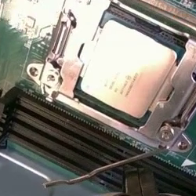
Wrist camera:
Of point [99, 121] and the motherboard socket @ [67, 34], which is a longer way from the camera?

My answer is point [99, 121].

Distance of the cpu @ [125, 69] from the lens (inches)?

About 6.1 in.

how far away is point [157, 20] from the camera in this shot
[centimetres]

Depth: 14.5 cm.

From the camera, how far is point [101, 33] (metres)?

Close to 0.150 m.

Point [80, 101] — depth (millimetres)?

Close to 175 mm.

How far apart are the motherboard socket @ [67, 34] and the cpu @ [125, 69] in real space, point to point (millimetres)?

34 mm or so.

